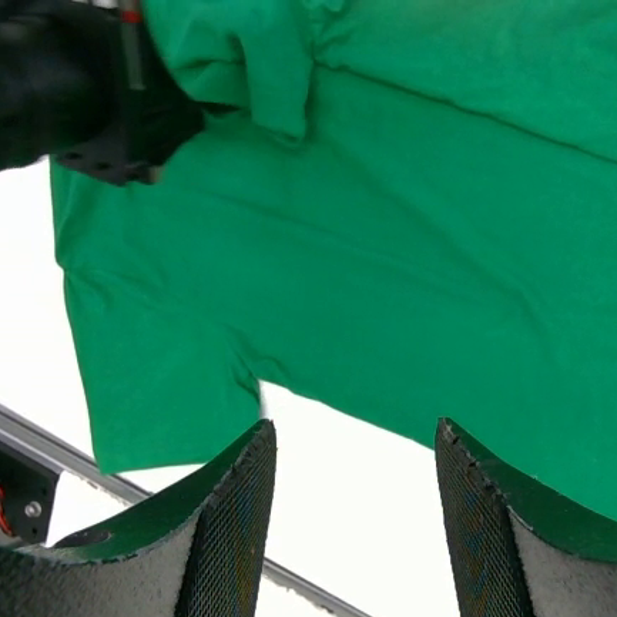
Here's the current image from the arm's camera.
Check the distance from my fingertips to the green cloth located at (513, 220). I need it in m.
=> 0.256
